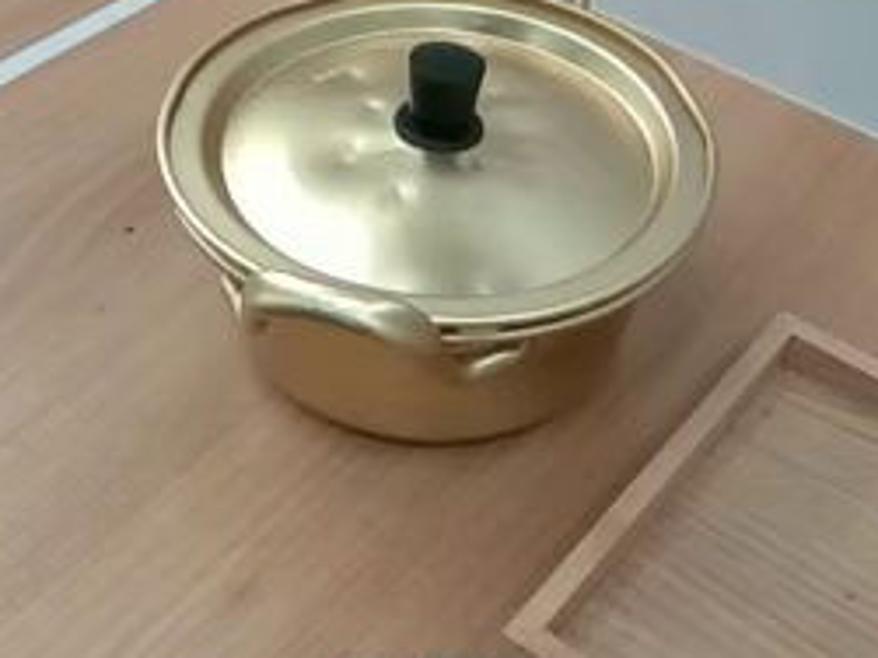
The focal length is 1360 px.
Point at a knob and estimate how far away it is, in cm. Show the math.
Location: (445, 85)
Endpoints: (440, 40), (440, 152)
Apparent size = 152 - 40 = 112 px
True size ≈ 3.3 cm
Depth = focal length * true size / apparent size = 1360 * 3.3 / 112 = 40.1 cm
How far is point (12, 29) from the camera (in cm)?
55.4
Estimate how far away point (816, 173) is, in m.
0.546
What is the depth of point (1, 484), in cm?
39.5
